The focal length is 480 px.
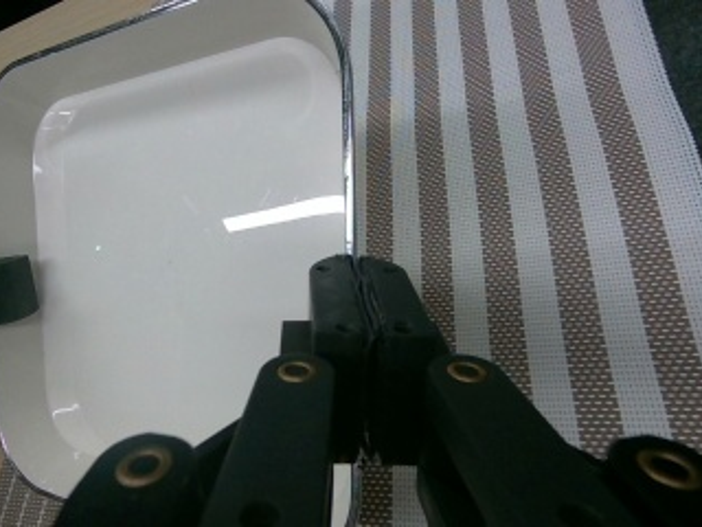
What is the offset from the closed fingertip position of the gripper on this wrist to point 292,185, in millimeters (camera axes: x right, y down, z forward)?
(-18, -33, 39)

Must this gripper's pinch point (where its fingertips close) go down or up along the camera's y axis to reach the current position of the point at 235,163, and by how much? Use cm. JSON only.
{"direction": "up", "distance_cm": 4.3}

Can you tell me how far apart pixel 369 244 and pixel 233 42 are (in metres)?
0.093

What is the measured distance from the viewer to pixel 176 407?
0.164 metres

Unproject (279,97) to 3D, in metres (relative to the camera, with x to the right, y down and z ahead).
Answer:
(-0.024, -0.055, 0.157)

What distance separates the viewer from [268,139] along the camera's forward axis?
0.158 metres

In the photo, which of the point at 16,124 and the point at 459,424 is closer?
the point at 459,424

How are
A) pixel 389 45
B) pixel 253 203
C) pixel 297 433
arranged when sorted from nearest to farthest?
pixel 297 433, pixel 253 203, pixel 389 45

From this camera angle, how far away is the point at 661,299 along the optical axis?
158 millimetres

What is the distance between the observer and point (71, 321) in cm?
17.8

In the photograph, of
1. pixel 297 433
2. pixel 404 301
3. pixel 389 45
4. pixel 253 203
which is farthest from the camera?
pixel 389 45

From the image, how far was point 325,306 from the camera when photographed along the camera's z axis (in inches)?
3.33

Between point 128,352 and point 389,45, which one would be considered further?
point 389,45

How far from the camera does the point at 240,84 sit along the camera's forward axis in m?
0.162

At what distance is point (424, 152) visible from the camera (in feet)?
0.696

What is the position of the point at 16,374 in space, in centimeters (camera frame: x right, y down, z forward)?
(-12.9, 4.3, 17.2)

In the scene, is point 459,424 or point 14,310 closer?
point 459,424

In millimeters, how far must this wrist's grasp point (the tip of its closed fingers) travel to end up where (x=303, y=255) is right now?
38

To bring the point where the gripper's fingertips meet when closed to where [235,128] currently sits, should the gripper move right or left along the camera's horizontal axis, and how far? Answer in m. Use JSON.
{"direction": "left", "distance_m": 0.039}

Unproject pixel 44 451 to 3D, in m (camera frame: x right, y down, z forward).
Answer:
(-0.116, 0.071, 0.170)

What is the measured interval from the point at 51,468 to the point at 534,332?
0.182 m

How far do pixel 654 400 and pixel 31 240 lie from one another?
8.89 inches

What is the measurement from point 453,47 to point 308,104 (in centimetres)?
11.5

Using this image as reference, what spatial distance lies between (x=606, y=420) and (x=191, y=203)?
0.151 m

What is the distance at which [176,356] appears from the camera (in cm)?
16.5

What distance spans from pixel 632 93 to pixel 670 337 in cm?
9.6

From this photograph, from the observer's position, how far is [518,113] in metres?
0.205
